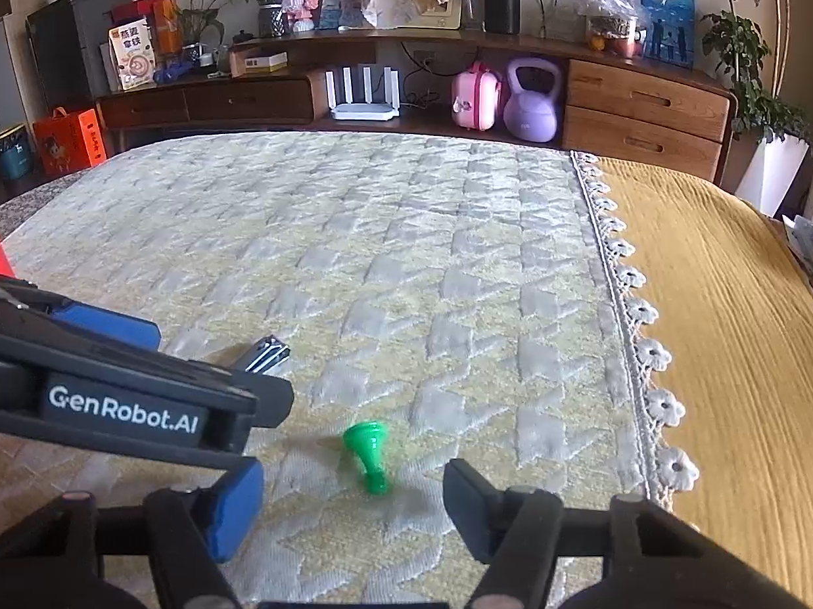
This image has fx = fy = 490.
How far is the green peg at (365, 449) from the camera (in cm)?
17.7
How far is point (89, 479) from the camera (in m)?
0.18
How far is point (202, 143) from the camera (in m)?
0.46
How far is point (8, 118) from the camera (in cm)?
215.0
